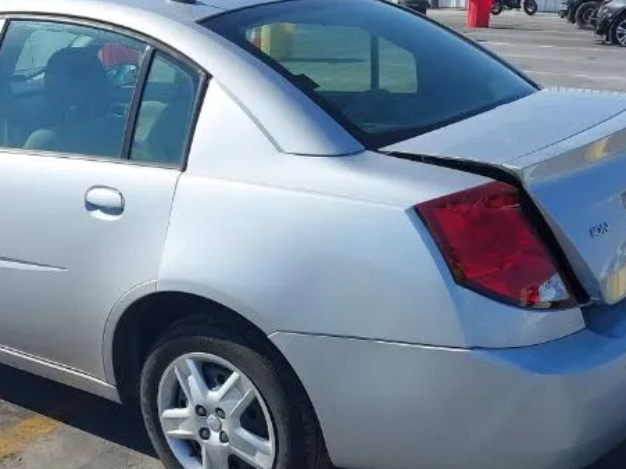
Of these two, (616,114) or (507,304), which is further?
(616,114)

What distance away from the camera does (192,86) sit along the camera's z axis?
9.85 ft

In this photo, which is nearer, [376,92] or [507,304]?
[507,304]

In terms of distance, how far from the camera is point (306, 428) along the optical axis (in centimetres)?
281

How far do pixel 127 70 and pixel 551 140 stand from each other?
53.8 inches

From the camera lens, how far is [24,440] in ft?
11.5

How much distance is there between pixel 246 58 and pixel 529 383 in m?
1.29

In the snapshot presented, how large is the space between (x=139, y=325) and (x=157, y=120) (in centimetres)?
67

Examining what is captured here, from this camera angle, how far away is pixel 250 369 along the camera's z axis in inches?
110

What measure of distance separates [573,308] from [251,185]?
36.6 inches

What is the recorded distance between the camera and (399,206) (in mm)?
2542

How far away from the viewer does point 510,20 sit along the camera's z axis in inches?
1037

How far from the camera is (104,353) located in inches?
125

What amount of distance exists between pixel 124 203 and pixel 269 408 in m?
0.78

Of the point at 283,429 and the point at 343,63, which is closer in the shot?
the point at 283,429

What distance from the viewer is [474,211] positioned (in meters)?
2.54

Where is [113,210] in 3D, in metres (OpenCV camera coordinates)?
(-0.63, -0.08, 3.00)

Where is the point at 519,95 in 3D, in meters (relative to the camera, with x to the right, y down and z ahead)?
(0.72, -0.49, 3.50)

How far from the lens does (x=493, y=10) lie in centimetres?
2733

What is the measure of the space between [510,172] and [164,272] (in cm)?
103

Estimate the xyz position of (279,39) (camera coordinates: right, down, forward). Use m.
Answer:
(-0.11, -0.64, 3.22)
